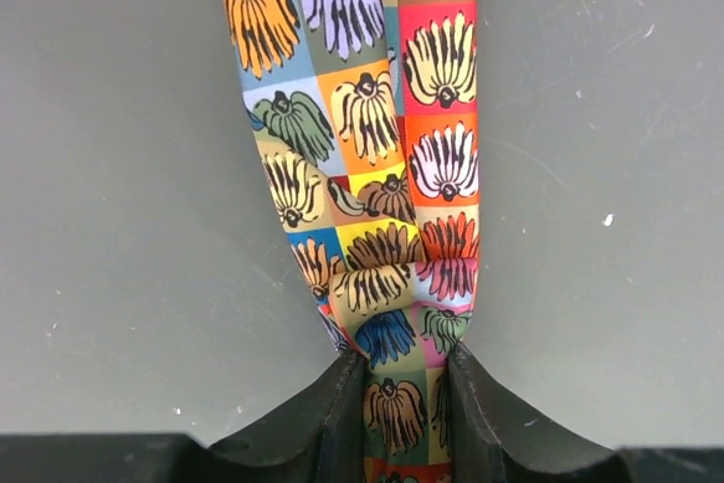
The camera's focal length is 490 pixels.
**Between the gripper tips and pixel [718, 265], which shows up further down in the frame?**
The gripper tips.

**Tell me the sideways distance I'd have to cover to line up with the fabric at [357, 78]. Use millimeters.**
Left: 11 mm.

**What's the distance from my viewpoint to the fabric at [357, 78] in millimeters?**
99 mm.

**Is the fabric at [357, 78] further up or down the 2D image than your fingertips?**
Up.

